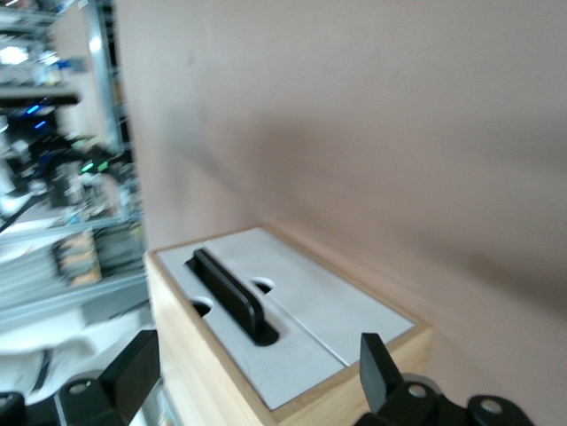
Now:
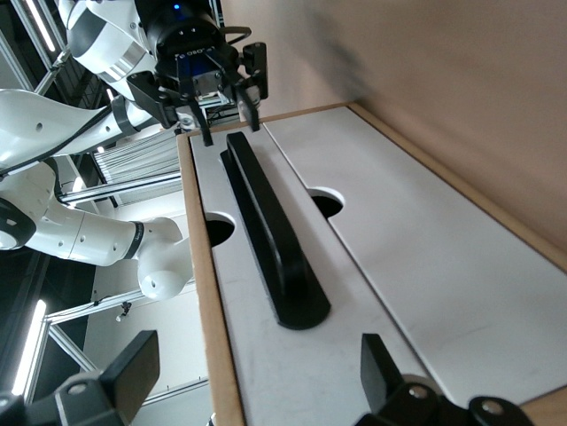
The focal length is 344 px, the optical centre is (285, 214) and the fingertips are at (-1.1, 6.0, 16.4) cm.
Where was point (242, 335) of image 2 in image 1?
[237, 354]
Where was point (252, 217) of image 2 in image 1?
[226, 294]
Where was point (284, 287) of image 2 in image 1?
[255, 327]
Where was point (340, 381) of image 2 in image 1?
[292, 362]
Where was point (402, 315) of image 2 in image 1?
[315, 332]
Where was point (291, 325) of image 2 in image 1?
[261, 344]
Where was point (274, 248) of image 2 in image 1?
[249, 306]
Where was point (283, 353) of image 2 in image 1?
[261, 357]
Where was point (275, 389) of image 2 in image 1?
[262, 371]
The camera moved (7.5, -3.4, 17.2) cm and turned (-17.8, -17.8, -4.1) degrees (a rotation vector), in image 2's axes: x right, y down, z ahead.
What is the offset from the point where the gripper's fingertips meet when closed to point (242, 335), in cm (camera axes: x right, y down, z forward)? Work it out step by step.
In image 1: (237, 354)
Lens distortion: small
Corrected for the turn = (237, 354) rotated by (17.8, 17.8, 4.1) degrees = (340, 240)
Parallax in x = 340 − 242 = 98 px
Pixels from centre = 340 − 285 = 55 px
Depth = (focal length × move right − pixels from centre × move ahead) ÷ parallax = (344 × 7.5 − 55 × 17.2) ÷ 98 = (2580 − 946) ÷ 98 = 1634 ÷ 98 = 16.7 cm
Right of the camera = (x − centre x) × depth ÷ focal length = (242 − 285) × 16.7 ÷ 344 = -2.1 cm
Down from the camera = (y − centre y) × depth ÷ focal length = (335 − 214) × 16.7 ÷ 344 = 5.9 cm
Offset = (right, down, depth) − fingertips = (-2.1, 5.9, 16.7) − (-1.1, 6.0, 16.4) = (-1.0, -0.1, 0.3) cm
Between the fingers? yes
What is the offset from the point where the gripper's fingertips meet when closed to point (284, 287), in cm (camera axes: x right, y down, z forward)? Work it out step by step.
In image 1: (255, 327)
Lens distortion: small
Corrected for the turn = (255, 327) rotated by (17.8, 17.8, 4.1) degrees = (359, 218)
Parallax in x = 359 − 284 = 75 px
Pixels from centre = 359 − 285 = 74 px
Depth = (focal length × move right − pixels from centre × move ahead) ÷ parallax = (344 × 7.5 − 74 × 17.2) ÷ 75 = (2580 − 1272.8) ÷ 75 = 1307.2 ÷ 75 = 17.4 cm
Right of the camera = (x − centre x) × depth ÷ focal length = (284 − 285) × 17.4 ÷ 344 = -0.1 cm
Down from the camera = (y − centre y) × depth ÷ focal length = (287 − 214) × 17.4 ÷ 344 = 3.7 cm
Offset = (right, down, depth) − fingertips = (-0.1, 3.7, 17.4) − (-1.1, 6.0, 16.4) = (1.0, -2.3, 1.0) cm
Between the fingers? no
